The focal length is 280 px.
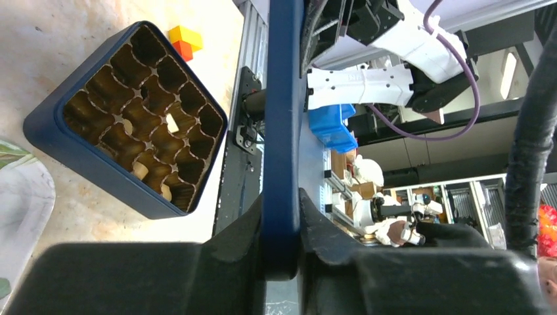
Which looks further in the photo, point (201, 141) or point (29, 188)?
point (201, 141)

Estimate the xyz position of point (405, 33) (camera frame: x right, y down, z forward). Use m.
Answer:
(0.166, -0.168, 0.383)

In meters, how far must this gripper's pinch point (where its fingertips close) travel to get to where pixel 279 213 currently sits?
0.056

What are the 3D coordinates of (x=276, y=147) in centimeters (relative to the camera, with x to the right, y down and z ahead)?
(-0.2, -0.3, 9.8)

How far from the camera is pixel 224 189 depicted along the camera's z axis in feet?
1.663

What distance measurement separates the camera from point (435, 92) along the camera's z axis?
1.626 feet

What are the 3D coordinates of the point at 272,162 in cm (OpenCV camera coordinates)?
(-0.4, 0.2, 9.7)

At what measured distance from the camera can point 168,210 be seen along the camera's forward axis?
329mm

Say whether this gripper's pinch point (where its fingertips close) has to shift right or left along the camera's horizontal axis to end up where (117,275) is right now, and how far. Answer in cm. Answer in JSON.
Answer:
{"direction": "left", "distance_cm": 1.8}

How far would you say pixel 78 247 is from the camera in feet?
0.110

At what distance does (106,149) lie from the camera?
0.316 m

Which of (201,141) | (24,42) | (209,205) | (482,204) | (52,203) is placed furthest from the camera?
(482,204)

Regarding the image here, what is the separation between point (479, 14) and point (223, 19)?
0.643 meters

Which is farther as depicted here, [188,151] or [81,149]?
[188,151]

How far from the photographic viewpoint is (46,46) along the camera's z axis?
0.292 m

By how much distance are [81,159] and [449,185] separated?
3.965m

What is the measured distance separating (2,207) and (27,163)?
39 millimetres

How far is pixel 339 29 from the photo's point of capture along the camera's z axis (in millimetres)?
271

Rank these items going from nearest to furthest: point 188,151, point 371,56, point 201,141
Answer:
point 188,151 → point 201,141 → point 371,56

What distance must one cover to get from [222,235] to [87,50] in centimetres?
35.6

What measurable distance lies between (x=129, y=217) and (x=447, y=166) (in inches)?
184.07

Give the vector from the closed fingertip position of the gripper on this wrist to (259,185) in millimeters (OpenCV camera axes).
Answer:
(-51, 40, 454)

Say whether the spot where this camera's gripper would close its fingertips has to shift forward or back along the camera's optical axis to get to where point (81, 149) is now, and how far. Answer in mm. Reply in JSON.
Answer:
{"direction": "forward", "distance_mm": 107}

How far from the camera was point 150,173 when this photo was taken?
1.146ft

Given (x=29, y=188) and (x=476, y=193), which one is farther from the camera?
(x=476, y=193)

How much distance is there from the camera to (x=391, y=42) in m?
0.395

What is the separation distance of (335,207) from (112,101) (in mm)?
815
